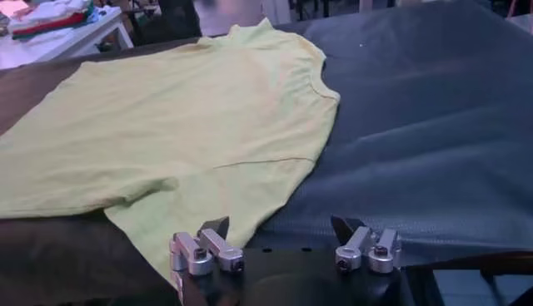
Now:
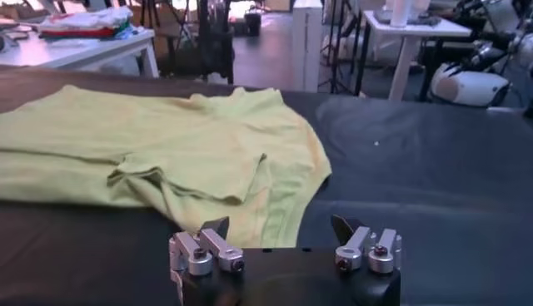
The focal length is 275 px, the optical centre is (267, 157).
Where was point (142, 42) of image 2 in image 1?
[114, 21]
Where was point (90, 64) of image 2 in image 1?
[76, 52]
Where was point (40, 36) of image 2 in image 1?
[13, 37]
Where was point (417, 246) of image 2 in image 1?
[406, 98]
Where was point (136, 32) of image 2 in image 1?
[104, 12]
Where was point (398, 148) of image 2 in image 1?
[379, 44]
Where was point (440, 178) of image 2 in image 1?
[415, 55]
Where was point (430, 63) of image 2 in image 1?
out of view
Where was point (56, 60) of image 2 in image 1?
[45, 54]
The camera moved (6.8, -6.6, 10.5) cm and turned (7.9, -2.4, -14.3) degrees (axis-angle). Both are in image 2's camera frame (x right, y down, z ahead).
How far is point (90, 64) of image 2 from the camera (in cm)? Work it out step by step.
Match in image 1: (76, 52)
Lens distortion: small
Corrected for the turn = (76, 52) rotated by (-7.9, 2.4, 14.3) degrees = (126, 57)
Shift in x = 126 - 90 = 36 px
Pixels from centre = 126 - 267 = -141 px
Depth = (focal length * move right - pixels from centre * move ahead) / shift = (275 * 6.8 - (-141) * 10.5) / 36 = (1870 - (-1480.5)) / 36 = 3350.5 / 36 = 93.1 cm
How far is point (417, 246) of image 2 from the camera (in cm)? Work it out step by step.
Match in image 1: (406, 98)
Lens distortion: small
Corrected for the turn = (406, 98) rotated by (-7.9, 2.4, 14.3) degrees = (425, 173)
Shift in y = 173 - 246 = -73 px
Pixels from centre = 173 - 157 = 16 px
Depth = (focal length * move down - pixels from centre * move ahead) / shift = (275 * (-6.6) - 16 * 10.5) / (-73) = (-1815 - 168) / (-73) = -1983 / (-73) = 27.2 cm
